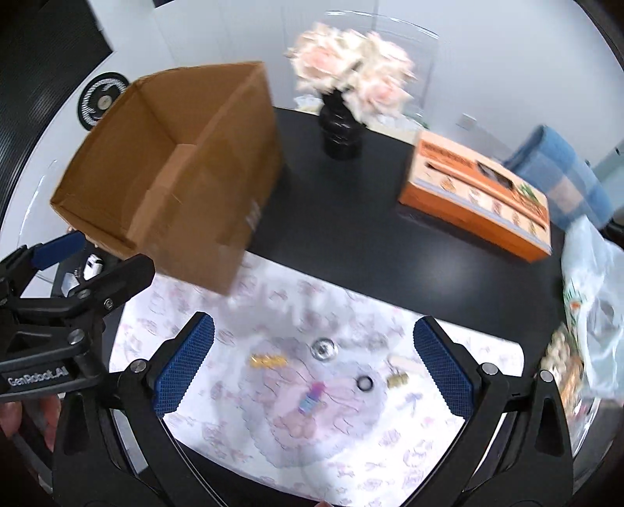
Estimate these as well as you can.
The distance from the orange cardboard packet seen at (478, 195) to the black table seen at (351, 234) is 23.9 centimeters.
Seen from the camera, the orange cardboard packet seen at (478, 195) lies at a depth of 33.4 centimeters.
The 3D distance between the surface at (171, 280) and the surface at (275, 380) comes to 25.7 centimeters.
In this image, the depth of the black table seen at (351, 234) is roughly 39.9 centimeters.
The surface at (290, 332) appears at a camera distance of 35.6 centimeters.
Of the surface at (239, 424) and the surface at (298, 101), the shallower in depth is the surface at (239, 424).
